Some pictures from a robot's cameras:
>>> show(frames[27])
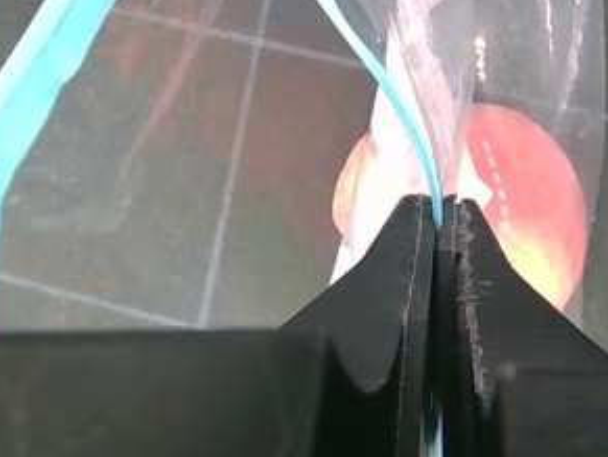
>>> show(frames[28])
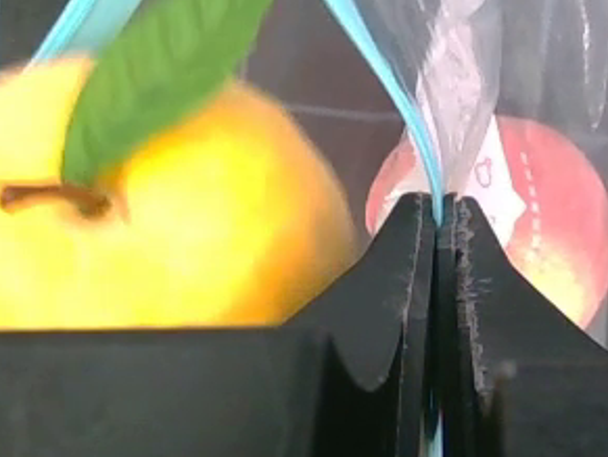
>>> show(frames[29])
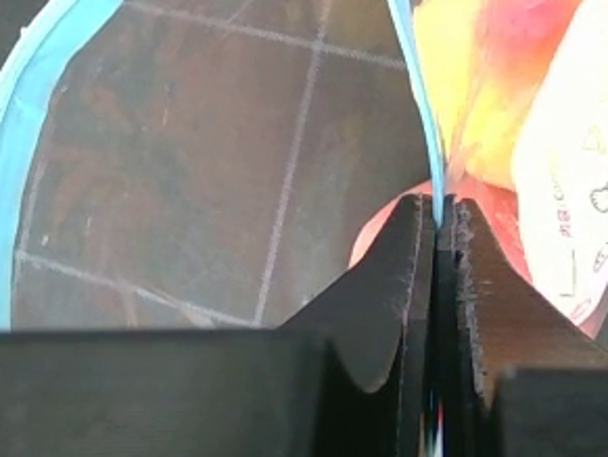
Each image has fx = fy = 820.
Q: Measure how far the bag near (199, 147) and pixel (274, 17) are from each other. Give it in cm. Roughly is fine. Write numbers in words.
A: Six centimetres.
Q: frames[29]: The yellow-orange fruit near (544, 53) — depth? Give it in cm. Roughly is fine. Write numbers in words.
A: Eighteen centimetres.
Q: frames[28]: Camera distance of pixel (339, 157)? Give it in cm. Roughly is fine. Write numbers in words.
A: Thirty centimetres.
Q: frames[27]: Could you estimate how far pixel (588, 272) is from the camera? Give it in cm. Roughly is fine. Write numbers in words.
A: Twenty-seven centimetres.
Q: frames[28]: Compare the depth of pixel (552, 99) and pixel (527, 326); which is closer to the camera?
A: Pixel (527, 326).
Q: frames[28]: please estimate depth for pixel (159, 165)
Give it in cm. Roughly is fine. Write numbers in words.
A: Twelve centimetres.
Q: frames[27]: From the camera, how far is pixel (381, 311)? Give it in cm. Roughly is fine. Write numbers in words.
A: Nine centimetres.
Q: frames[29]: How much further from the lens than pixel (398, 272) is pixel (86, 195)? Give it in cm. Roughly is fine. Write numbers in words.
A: Twenty-three centimetres.
